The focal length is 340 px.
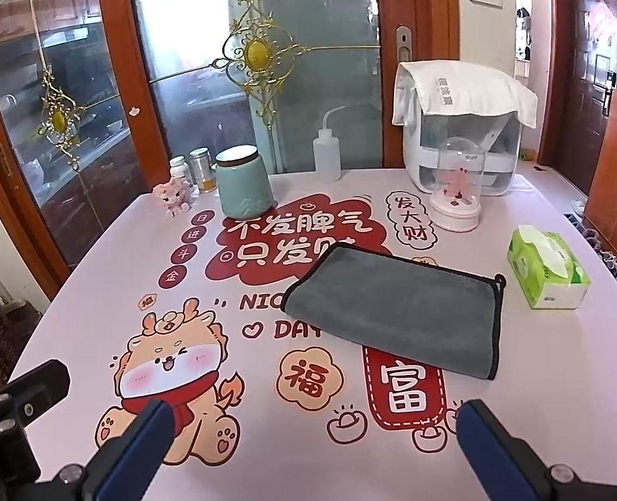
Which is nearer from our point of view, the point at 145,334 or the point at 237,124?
the point at 145,334

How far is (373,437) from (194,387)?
0.770 ft

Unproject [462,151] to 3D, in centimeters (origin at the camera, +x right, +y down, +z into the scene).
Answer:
(27.4, -18.9, 54.6)

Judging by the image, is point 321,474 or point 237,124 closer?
point 321,474

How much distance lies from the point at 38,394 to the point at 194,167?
808 millimetres

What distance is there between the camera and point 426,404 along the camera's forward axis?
33.7 cm

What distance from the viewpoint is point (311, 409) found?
1.153 ft

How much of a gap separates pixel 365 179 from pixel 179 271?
49.3 cm

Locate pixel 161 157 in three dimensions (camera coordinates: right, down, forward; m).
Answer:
(-0.422, -0.283, 0.886)

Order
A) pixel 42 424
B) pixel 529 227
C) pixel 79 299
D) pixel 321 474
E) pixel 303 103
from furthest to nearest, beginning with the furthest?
pixel 303 103, pixel 79 299, pixel 529 227, pixel 42 424, pixel 321 474

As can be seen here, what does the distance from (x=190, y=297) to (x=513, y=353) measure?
502 mm

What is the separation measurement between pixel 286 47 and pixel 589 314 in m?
0.855

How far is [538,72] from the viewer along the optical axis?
2.376m

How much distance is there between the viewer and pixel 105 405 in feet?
1.212

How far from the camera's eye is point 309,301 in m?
0.458

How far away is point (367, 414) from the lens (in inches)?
13.30

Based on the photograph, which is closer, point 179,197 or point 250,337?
point 250,337

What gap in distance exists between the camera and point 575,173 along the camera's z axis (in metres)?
2.378

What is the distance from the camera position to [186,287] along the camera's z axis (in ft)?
1.821

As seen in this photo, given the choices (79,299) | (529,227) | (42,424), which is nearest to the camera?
(42,424)

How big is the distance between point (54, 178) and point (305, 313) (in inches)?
45.36

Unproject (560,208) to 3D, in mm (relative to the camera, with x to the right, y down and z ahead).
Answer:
(1955, -414, 2072)

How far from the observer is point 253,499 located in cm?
26.9
